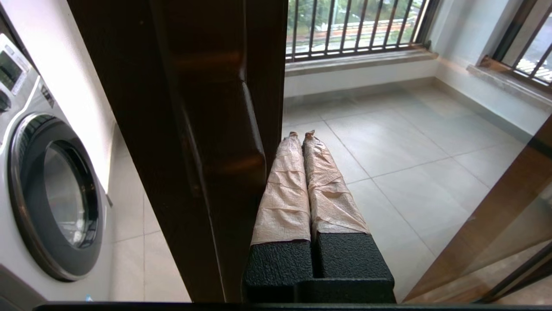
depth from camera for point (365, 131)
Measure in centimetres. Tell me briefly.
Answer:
Point (365, 131) sits 212.5 centimetres from the camera.
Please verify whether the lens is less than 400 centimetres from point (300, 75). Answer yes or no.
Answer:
yes
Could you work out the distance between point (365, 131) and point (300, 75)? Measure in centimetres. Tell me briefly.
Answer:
Point (365, 131) and point (300, 75) are 67.2 centimetres apart.
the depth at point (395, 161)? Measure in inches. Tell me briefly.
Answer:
The estimated depth of point (395, 161) from the camera is 73.9 inches.
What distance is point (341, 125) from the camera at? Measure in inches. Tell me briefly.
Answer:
In this image, the depth of point (341, 125) is roughly 85.2 inches.
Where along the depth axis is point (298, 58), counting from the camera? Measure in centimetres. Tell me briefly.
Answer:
The camera sees point (298, 58) at a depth of 241.1 centimetres.
